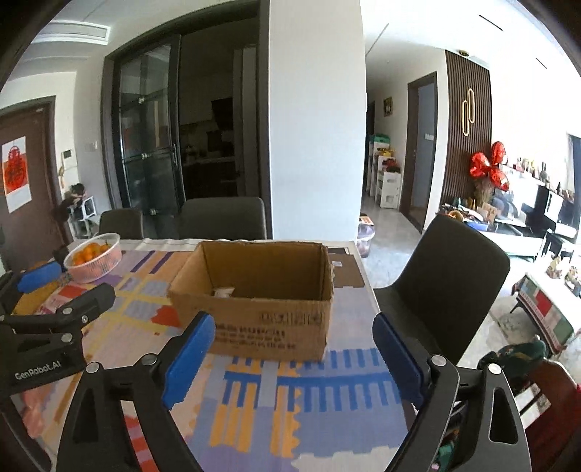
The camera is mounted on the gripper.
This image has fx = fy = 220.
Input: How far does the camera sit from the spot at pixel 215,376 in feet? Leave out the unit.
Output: 1.0
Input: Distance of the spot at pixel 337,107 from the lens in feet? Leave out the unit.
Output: 3.8
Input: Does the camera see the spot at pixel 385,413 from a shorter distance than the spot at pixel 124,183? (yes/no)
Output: Yes.
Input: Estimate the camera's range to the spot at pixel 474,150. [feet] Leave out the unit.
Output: 5.5
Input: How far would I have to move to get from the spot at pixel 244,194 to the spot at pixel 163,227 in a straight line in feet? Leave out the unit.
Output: 2.8
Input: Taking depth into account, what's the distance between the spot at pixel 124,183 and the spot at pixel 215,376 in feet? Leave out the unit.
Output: 6.8
